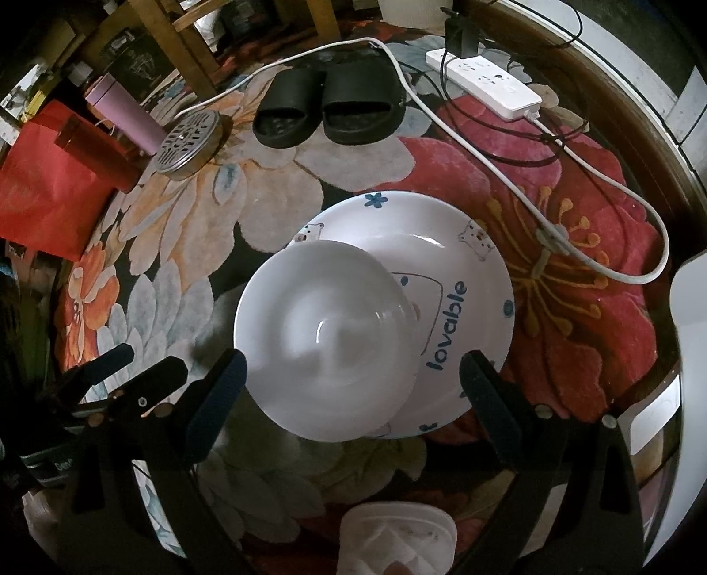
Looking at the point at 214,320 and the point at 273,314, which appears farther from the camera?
the point at 214,320

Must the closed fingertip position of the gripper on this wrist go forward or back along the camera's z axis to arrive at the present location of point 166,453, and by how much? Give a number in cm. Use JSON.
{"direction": "back", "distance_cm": 7.9}

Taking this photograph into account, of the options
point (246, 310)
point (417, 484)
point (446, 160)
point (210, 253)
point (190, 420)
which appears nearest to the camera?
point (190, 420)

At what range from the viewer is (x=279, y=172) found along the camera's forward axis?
1.025 feet

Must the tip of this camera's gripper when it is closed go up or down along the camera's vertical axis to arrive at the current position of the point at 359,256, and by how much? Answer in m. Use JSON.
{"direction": "up", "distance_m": 0.050}

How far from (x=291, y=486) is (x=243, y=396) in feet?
0.349

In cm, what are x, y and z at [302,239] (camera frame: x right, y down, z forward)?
(-3.8, -3.5, 21.7)

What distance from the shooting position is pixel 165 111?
462 millimetres

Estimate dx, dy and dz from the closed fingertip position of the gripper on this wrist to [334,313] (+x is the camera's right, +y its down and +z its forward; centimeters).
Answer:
(-1.1, -1.7, 3.9)

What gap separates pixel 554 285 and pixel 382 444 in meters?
0.224

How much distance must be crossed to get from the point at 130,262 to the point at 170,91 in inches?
22.60

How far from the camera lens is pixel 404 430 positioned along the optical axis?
163 mm

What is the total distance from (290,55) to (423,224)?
1.646ft

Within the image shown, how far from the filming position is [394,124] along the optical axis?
11.42 inches

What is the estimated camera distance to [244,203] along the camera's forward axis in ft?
1.018

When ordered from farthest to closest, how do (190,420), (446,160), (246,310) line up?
1. (446,160)
2. (246,310)
3. (190,420)

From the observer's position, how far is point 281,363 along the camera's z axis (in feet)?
0.539

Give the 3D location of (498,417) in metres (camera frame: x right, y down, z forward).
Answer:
(0.051, 0.046, 0.074)

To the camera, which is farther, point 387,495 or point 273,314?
point 387,495

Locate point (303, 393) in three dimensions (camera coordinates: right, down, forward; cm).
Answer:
(-2.9, 7.0, 15.8)

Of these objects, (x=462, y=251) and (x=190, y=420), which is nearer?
(x=190, y=420)

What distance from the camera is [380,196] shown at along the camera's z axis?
0.205 m

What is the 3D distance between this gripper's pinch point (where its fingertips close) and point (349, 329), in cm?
3.8

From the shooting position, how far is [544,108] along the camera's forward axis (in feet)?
0.883

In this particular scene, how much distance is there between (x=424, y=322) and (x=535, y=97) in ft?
1.177

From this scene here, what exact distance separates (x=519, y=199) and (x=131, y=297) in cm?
53.9

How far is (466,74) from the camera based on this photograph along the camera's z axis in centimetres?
27.6
